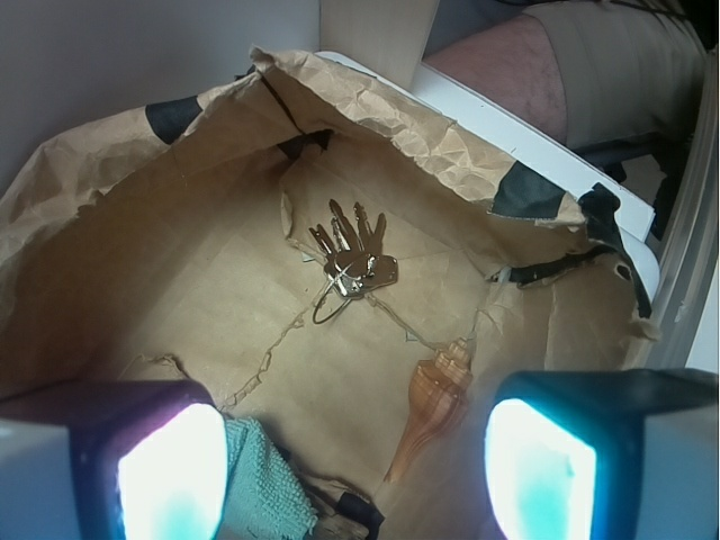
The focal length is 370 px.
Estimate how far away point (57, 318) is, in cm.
17.2
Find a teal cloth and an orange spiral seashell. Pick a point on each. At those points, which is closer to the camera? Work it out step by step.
Teal cloth: at (264, 485), depth: about 16.6 cm
Orange spiral seashell: at (433, 398), depth: about 18.6 cm
Depths: 16.6 < 18.6
Answer: teal cloth
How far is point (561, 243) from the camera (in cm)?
15.2
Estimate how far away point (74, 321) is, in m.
0.182
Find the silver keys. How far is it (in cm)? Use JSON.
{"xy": [351, 253], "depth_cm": 22.8}
